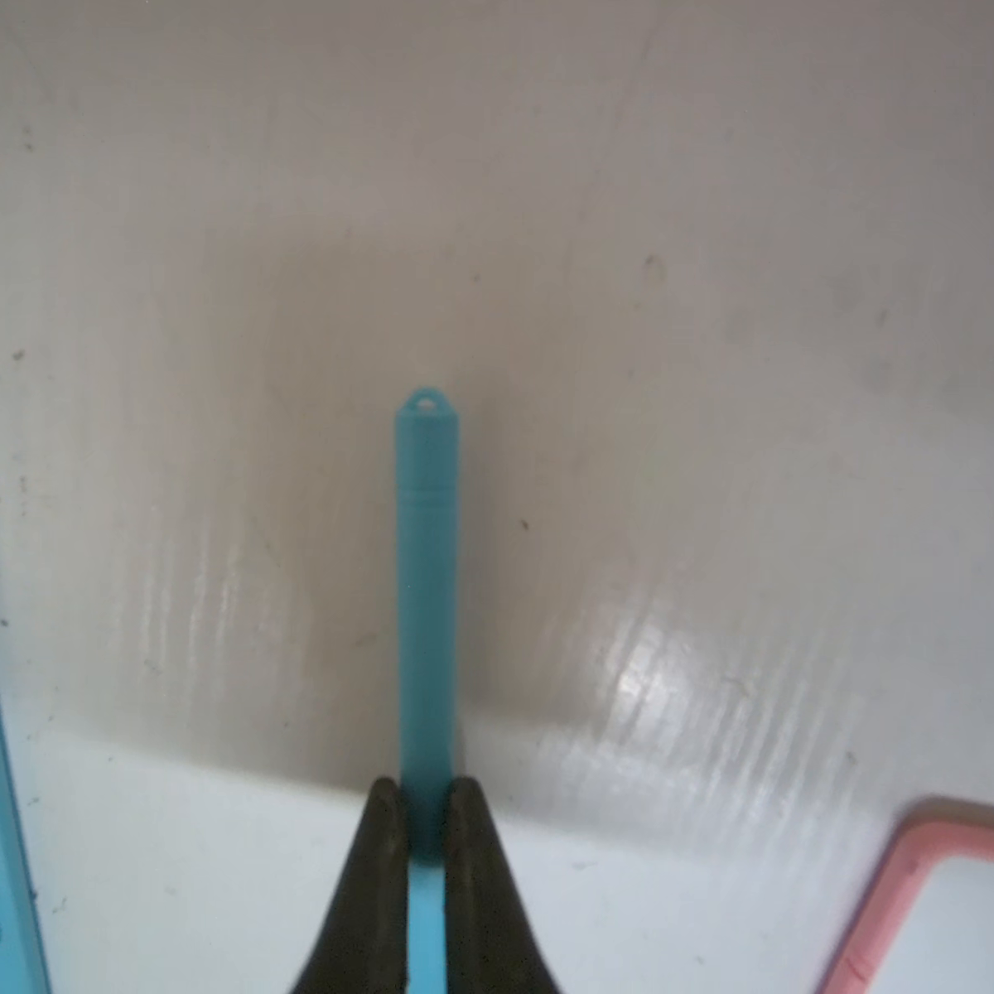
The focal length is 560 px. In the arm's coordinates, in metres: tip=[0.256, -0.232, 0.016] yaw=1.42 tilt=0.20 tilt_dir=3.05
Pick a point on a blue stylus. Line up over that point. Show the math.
Blue stylus: at (426, 419)
Spot straight below the gripper: (426, 809)
Offset right in the image ≈ 0.001 m
Offset up in the image ≈ 0.063 m
Image right, in the arm's axes = (cos(yaw), sin(yaw)) = (cos(1.42), sin(1.42)) = (0.150, 0.989)
Image up, in the arm's axes = (-sin(yaw), cos(yaw)) = (-0.989, 0.150)
Move = offset right · image right + offset up · image up = 0.001 · (0.150, 0.989) + 0.063 · (-0.989, 0.150) = (-0.062, 0.010) m
Goal = tip + move = (0.256, -0.232) + (-0.062, 0.010) = (0.194, -0.222) m
Distance to move = √((-0.062)² + 0.010²) = 0.063 m
Lined up before the move (within 0.02 m)? 0.063 ≥ 0.02, so no
